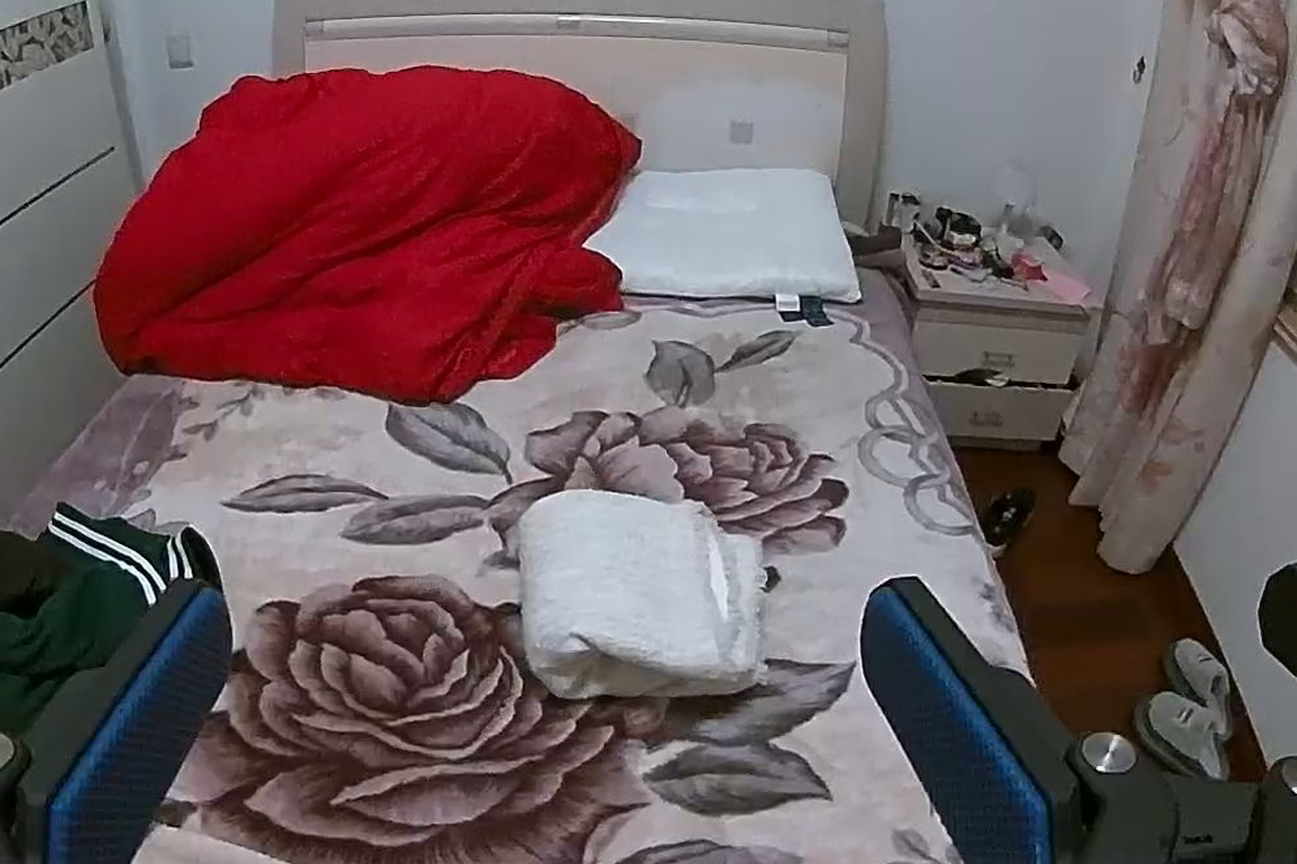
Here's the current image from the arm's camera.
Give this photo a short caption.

Gripper over a floral-covered bed

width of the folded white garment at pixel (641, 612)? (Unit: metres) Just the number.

0.28

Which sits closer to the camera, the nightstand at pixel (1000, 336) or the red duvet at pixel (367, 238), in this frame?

red duvet

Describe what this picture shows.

A gripper's two blue-padded jaws reach over a bed with a floral cover, a folded white cloth, a pillow and a bunched-up blanket, beside a cluttered nightstand and a curtain.

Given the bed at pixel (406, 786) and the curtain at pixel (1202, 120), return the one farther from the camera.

curtain

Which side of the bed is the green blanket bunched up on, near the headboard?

The blanket bunched up on the left near the headboard is red, not green.

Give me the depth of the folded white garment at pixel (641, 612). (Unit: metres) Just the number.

0.85

